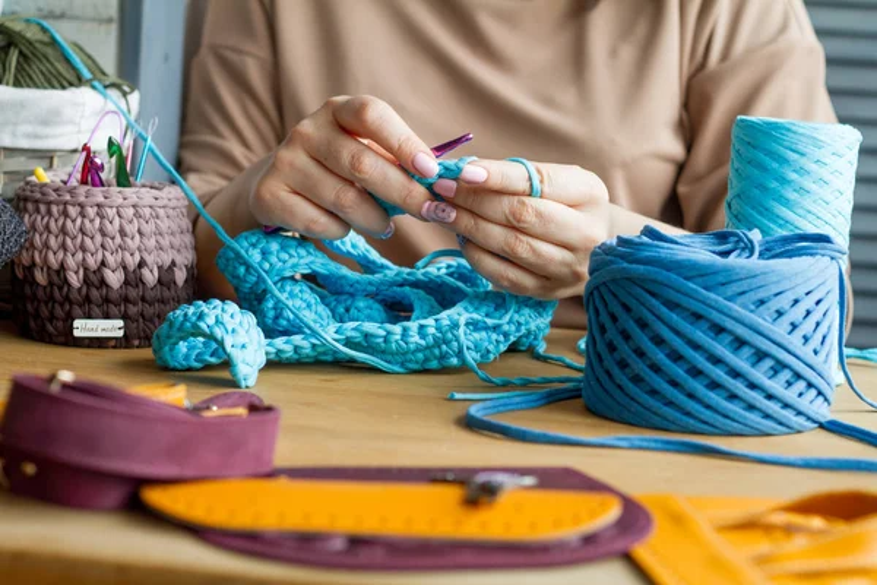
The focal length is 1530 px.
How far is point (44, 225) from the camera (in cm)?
104.4
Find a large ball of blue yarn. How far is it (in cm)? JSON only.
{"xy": [714, 331], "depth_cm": 86.5}
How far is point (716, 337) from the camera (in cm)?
86.3
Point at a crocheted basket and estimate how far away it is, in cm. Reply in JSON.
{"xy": [101, 262], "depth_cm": 104.4}
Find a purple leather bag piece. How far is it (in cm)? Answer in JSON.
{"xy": [443, 552], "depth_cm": 68.1}
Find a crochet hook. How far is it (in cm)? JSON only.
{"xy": [436, 154], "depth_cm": 101.0}
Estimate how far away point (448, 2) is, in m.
1.401
